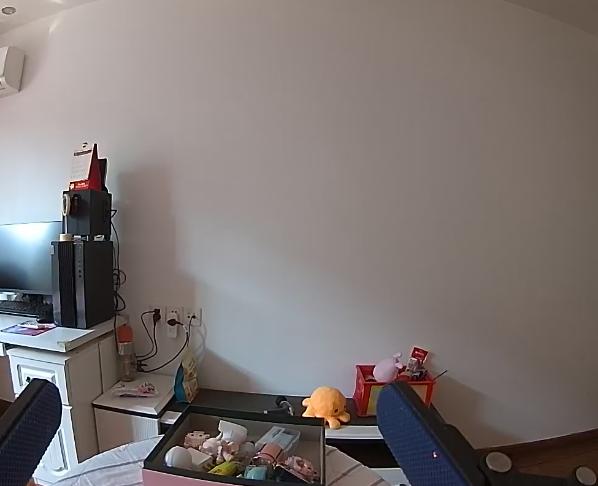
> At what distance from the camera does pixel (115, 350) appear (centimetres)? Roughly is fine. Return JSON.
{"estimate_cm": 151}
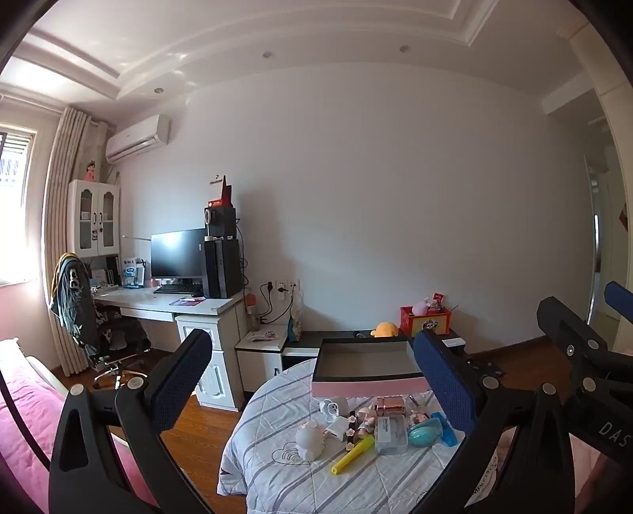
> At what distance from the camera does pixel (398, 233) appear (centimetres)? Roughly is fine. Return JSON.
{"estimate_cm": 165}
